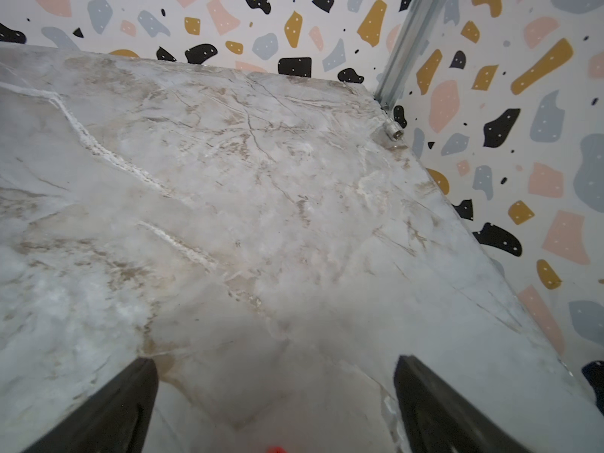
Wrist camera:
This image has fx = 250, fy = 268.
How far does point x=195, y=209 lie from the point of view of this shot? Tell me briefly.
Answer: Around 8.1 inches.
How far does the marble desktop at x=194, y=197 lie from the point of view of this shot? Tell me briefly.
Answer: Around 8.3 inches.
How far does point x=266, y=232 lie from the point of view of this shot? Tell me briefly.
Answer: Around 8.2 inches.
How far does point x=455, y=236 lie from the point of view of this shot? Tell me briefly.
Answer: Around 10.5 inches.
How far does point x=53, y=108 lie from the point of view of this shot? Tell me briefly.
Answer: Around 9.2 inches.
